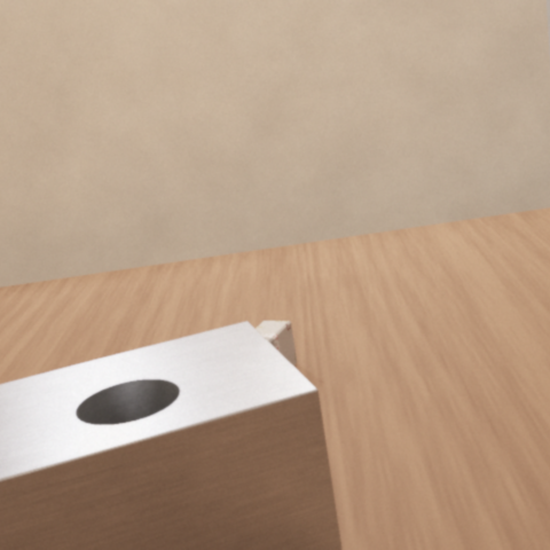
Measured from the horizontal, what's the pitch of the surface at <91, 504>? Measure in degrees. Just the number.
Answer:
90
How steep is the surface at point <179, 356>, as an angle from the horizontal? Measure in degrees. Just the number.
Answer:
0
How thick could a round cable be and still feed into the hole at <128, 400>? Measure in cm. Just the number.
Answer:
3.1
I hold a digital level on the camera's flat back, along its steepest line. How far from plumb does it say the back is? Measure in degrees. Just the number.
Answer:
17
